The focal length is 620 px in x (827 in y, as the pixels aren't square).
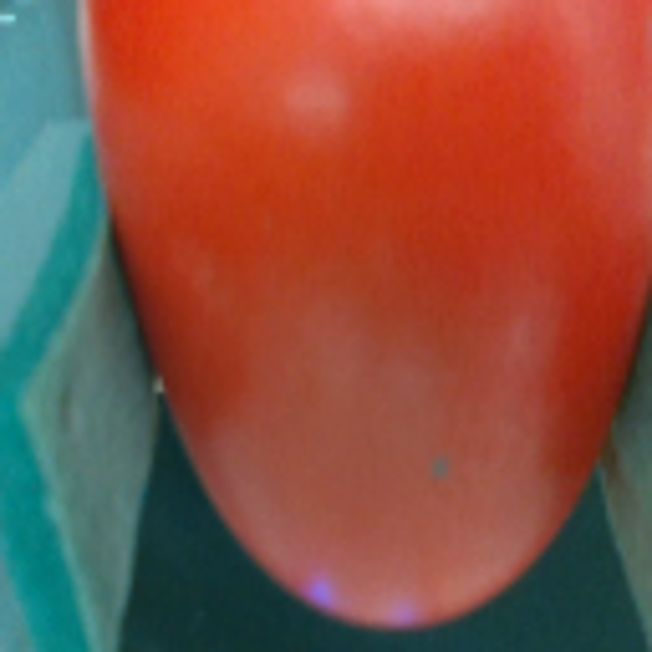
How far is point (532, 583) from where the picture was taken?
11.68 inches
